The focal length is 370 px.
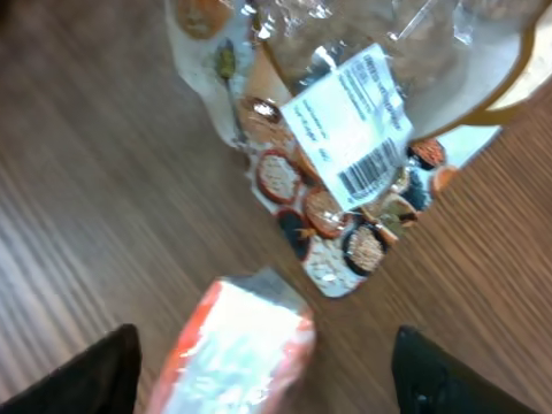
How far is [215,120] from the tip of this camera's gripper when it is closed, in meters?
0.071

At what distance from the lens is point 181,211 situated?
159mm

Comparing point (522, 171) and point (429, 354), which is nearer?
point (429, 354)

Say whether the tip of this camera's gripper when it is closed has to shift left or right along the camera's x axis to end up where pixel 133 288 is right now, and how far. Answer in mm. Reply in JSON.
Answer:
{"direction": "left", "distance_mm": 57}

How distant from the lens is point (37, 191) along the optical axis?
0.161m

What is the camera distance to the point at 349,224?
0.149 meters

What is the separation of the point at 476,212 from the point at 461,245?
16 mm

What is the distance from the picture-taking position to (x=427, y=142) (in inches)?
6.15

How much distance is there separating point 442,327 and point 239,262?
0.282 ft

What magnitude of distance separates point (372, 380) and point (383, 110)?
10.5 centimetres

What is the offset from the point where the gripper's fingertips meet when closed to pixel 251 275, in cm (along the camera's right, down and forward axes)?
(-0.8, -0.6, 6.0)

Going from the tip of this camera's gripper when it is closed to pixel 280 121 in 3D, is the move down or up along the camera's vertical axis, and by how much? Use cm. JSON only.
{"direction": "up", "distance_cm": 6.5}

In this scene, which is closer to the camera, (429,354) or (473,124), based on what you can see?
(429,354)

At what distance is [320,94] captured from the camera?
0.429 feet

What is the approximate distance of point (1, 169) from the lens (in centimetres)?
16.3

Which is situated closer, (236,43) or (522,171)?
(236,43)

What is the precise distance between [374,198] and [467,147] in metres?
0.049

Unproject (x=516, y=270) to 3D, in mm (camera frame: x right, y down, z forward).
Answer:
(98, 26, 154)

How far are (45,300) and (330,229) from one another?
124 millimetres

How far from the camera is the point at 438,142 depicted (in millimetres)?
157

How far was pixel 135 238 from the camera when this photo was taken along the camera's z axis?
0.518 feet

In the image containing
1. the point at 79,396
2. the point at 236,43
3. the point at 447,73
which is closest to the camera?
the point at 79,396

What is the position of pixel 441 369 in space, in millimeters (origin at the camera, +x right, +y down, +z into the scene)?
(31, 31, 70)

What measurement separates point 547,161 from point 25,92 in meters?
0.233

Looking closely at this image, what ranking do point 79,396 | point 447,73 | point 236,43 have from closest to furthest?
point 79,396 < point 236,43 < point 447,73

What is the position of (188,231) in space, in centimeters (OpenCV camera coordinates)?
(-3.7, 1.0, 15.8)

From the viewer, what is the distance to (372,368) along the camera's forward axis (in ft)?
0.492
